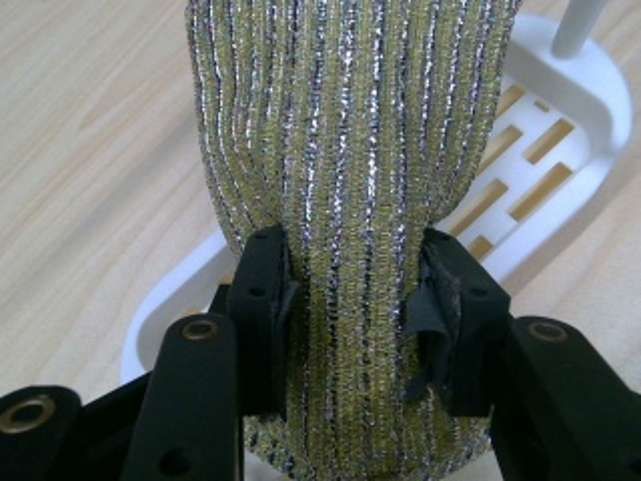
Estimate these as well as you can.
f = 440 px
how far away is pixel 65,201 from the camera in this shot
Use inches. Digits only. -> 6.9
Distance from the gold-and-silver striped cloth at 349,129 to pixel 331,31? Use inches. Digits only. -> 0.8
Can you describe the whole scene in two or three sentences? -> A black two-jawed gripper is holding a shiny, ribbed piece of fabric with gold and silver stripes. Behind the fabric is a white plastic basket or tray with slots in its base. Everything is seen above a light wood-grain surface.
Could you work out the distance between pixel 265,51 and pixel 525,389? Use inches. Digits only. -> 3.2
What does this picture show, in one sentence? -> A black gripper pinches a glittery gold-and-silver striped cloth in front of a white slotted basket on a light wood-grain surface.
